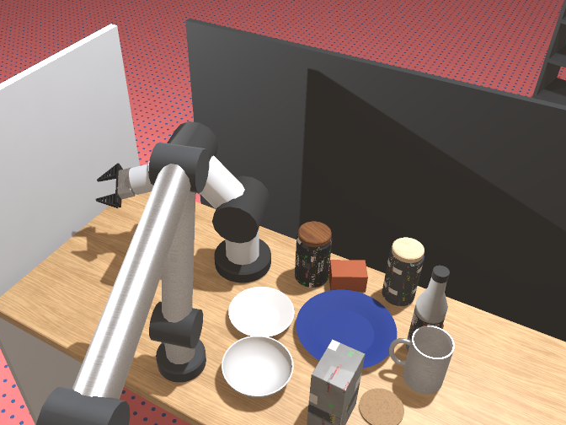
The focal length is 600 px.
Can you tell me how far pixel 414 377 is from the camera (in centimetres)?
118.1

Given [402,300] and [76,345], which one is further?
[402,300]

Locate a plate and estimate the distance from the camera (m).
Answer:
[261,311], 1.341 m

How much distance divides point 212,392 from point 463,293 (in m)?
0.907

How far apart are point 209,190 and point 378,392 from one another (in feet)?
1.770

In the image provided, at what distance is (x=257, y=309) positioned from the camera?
53.01 inches

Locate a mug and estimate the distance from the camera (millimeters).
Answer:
(422, 366), 1150 millimeters

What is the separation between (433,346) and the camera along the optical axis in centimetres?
121.5

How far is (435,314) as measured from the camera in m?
1.171

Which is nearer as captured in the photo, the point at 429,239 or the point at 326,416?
the point at 326,416

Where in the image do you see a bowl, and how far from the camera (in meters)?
[257,366], 1.229 meters

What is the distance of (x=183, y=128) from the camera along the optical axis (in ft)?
4.186

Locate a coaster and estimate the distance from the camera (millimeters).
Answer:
(381,407), 1167 millimeters

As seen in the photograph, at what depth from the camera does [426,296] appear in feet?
3.839

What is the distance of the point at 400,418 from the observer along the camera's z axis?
1151mm

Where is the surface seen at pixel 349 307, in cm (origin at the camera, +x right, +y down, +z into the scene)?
(14.8, 21.3, 135.5)

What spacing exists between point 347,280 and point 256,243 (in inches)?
8.86

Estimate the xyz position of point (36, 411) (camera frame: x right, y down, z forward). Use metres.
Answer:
(-0.683, 0.551, 1.620)

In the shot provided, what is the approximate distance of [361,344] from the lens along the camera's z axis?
1.281 m

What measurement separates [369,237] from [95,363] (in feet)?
3.987

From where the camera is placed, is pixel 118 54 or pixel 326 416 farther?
pixel 118 54
